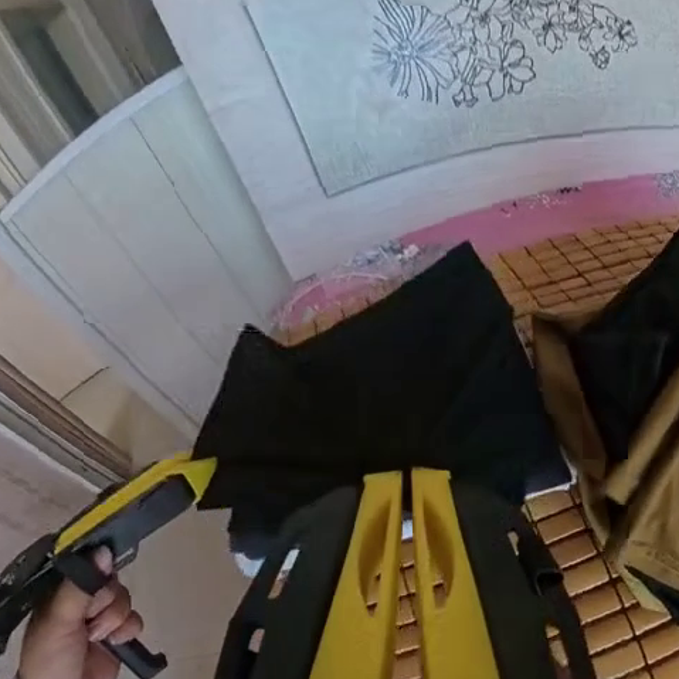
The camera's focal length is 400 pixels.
Nearer to camera: point (457, 279), or point (600, 562)?
point (600, 562)
How far is point (674, 258) from where the picture was taken?
around 22.0 cm
Please report the distance between the lens and point (418, 289).
around 42.1 cm
What's the straight distance from point (457, 279) over to point (418, 289)?
around 4.6 cm
